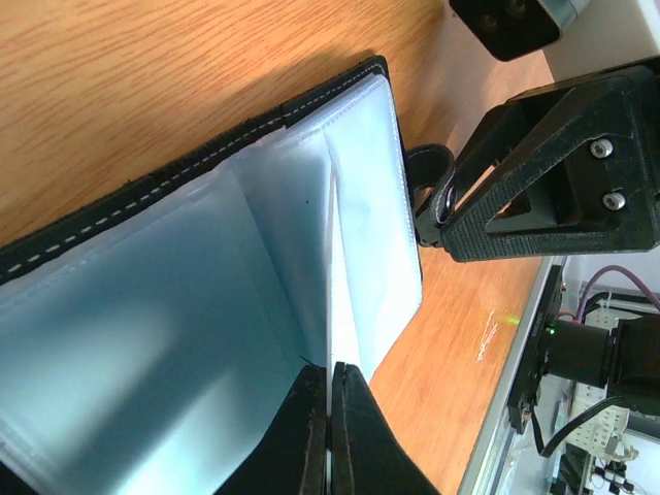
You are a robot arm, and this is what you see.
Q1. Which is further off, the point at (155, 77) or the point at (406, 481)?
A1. the point at (155, 77)

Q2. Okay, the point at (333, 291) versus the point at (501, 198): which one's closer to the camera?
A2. the point at (333, 291)

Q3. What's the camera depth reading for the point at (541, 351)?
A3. approximately 421 mm

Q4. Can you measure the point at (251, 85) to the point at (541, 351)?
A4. approximately 430 mm

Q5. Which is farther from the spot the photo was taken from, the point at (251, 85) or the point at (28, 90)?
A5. the point at (251, 85)

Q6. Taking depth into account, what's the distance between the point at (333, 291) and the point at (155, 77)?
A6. approximately 65 mm

